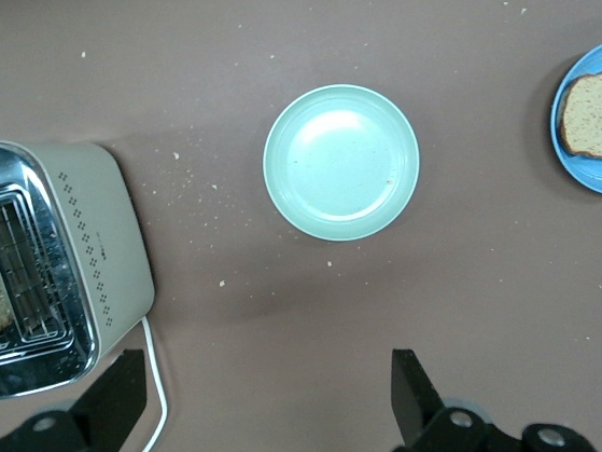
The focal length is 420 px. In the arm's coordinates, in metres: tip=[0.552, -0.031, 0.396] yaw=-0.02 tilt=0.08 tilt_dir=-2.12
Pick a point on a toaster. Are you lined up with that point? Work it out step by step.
Toaster: at (47, 206)
Spot straight below the gripper: (300, 200)
Offset right in the image ≈ -0.231 m
Offset up in the image ≈ 0.026 m
Image right, in the arm's axes = (cos(yaw), sin(yaw)) = (cos(-0.02), sin(-0.02)) = (1.000, -0.020)
Image up, in the arm's axes = (-sin(yaw), cos(yaw)) = (0.020, 1.000)
Move = offset right · image right + offset up · image up = -0.231 · (1.000, -0.020) + 0.026 · (0.020, 1.000) = (-0.230, 0.031) m
New position = tip + move = (0.552, -0.031) + (-0.230, 0.031) = (0.322, 0.000) m
Length of the move = √((-0.230)² + 0.031²) = 0.232 m
Lined up (within 0.02 m)? 0.232 ≥ 0.02, so no
